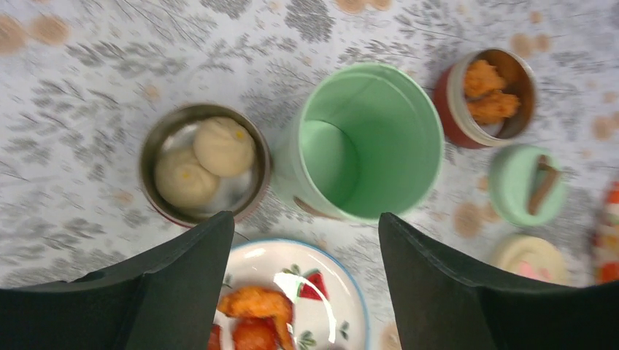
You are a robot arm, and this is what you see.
In camera coordinates, the spot at (551, 52) has a depth of 45.6 cm.
The camera is separated from the spot at (79, 222) by 29.1 cm.
Of the spot at (419, 50) and the spot at (244, 187), the one with the larger depth is the spot at (419, 50).
A string stretched from the spot at (209, 222) to the spot at (419, 50) would measure 37.4 cm.
In camera coordinates, the spot at (293, 240) has a depth of 31.9 cm.
The distance separating the spot at (293, 240) and the spot at (165, 167) is roughly 14.0 cm.
The direct distance between the spot at (244, 187) and the spot at (551, 52) works out to 48.2 cm.
